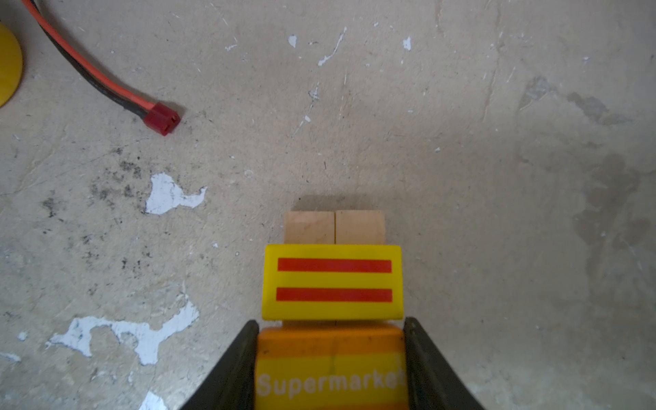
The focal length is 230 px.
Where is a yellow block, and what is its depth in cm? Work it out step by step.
Location: (324, 282)
Edge pixels: (263, 282), (402, 282)
Span in the image = 402 - 263 = 139 px
Actual span: about 5.7 cm
Distance from the camera = focal length * actual span / span in the image = 230 * 5.7 / 139 = 9.4 cm
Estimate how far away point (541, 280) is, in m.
0.129
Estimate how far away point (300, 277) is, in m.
0.094
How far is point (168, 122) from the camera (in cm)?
12.2
